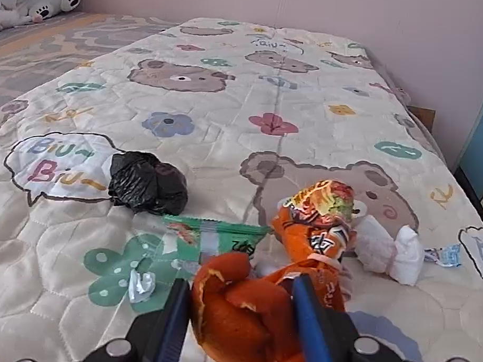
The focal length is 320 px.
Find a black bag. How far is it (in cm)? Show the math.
Location: (149, 183)
Endpoints: (110, 180), (186, 186)
Apparent size = sqrt((186 - 110)^2 + (186 - 180)^2) = 76 px
True size ≈ 7.5 cm
Depth = focal length * true size / apparent size = 320 * 7.5 / 76 = 31.6 cm
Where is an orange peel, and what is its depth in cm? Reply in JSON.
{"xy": [249, 330], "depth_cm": 10.4}
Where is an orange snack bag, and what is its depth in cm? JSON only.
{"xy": [314, 223], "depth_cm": 25.8}
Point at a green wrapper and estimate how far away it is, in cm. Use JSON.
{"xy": [214, 236], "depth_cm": 23.0}
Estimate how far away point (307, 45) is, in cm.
127.2
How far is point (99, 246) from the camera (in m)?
0.27
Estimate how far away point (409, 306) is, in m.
0.26
